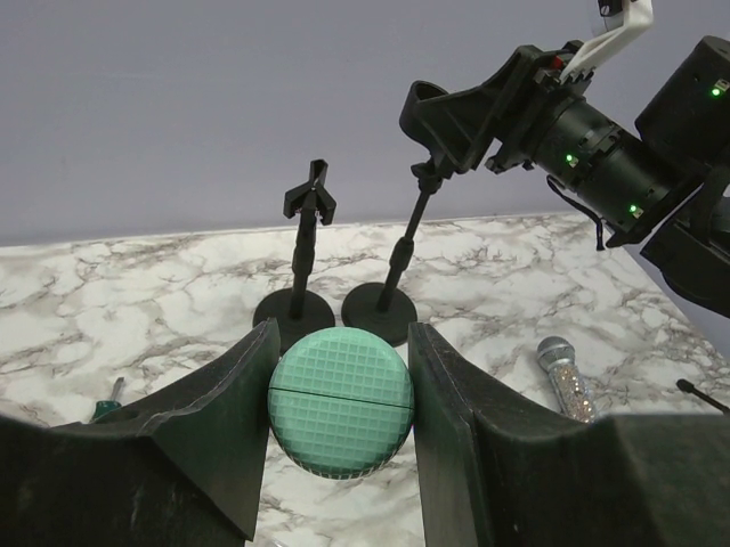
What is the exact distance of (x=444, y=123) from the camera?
0.387m

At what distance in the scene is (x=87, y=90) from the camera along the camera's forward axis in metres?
0.501

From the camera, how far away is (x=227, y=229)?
0.707 m

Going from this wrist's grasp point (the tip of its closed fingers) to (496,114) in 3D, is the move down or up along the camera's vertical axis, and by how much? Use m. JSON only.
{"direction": "up", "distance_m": 0.143}

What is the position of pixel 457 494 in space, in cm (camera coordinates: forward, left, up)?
(7.6, -1.5, -3.7)

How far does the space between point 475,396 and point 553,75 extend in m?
0.300

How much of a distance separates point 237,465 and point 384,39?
0.581 meters

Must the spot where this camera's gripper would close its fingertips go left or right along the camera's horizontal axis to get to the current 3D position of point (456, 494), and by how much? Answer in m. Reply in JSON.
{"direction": "right", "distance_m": 0.022}

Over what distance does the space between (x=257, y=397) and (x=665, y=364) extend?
0.775 metres

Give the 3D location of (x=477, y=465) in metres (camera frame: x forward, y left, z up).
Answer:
(0.064, -0.016, -0.027)

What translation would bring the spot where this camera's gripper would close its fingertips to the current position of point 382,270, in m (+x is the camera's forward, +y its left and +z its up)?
(0.563, -0.030, 0.032)

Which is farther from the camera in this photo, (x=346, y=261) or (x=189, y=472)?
(x=346, y=261)

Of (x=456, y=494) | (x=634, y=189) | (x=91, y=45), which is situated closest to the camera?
(x=456, y=494)

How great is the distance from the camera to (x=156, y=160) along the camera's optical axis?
0.589 m

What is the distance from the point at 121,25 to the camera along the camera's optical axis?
46.5 cm

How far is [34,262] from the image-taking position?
591 millimetres

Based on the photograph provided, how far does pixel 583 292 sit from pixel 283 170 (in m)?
0.545

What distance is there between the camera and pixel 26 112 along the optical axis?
49.9 centimetres

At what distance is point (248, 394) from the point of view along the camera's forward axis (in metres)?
0.106

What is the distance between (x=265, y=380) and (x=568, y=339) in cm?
66.6

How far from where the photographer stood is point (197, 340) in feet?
1.842

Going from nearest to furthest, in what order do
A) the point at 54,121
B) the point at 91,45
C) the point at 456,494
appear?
the point at 456,494
the point at 91,45
the point at 54,121

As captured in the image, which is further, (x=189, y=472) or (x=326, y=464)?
(x=326, y=464)

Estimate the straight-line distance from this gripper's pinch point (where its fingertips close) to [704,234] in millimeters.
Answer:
259

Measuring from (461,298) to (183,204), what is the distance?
444 mm

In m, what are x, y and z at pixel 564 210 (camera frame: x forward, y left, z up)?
(0.940, -0.414, 0.145)

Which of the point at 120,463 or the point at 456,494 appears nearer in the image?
the point at 120,463
